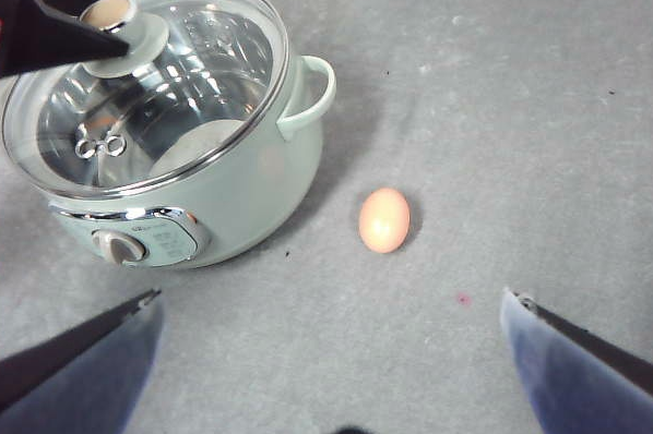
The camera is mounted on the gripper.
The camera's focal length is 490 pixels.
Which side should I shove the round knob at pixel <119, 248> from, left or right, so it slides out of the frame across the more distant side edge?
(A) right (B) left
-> B
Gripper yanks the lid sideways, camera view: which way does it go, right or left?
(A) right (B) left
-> A
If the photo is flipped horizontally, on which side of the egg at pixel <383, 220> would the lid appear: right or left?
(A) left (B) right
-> B
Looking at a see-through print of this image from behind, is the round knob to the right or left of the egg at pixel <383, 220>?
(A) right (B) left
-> A
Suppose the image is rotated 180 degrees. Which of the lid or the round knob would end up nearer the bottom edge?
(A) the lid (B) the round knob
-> A
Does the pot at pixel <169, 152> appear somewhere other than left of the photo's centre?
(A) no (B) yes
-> A
